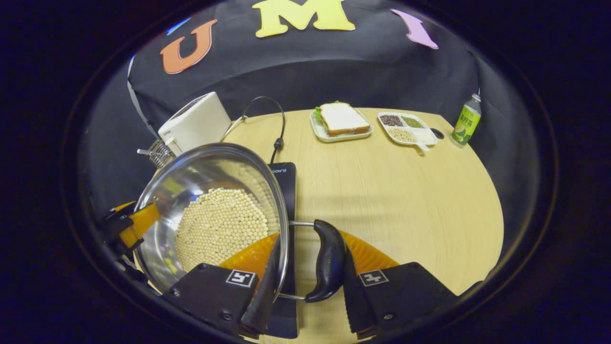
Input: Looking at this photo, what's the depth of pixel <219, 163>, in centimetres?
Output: About 20.1 centimetres.
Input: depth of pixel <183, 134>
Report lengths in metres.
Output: 0.260 metres or so.
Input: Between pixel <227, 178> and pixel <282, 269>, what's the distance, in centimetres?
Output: About 17.9 centimetres apart.
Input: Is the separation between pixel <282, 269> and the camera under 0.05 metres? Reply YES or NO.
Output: NO
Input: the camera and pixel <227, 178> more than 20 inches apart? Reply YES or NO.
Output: NO
